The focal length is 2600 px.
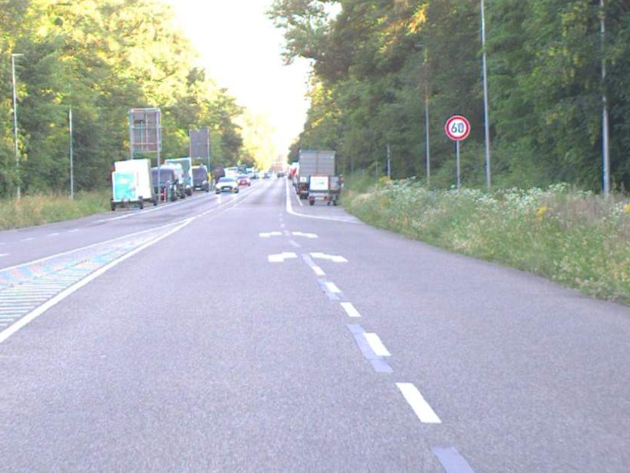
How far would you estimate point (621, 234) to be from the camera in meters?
36.7

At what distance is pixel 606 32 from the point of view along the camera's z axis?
67.6 m

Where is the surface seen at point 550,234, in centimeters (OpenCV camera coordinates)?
(394, -4, 4355)

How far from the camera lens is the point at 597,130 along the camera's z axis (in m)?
75.5

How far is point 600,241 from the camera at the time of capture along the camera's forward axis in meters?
38.4

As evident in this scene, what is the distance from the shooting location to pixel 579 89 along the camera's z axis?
7349cm

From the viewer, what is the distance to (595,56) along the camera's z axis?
6813 centimetres

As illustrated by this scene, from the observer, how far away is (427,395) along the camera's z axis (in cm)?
1780

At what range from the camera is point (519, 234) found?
4882cm

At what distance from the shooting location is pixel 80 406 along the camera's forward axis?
56.2 ft

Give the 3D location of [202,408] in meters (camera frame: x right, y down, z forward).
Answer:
(-0.73, 1.10, 16.75)
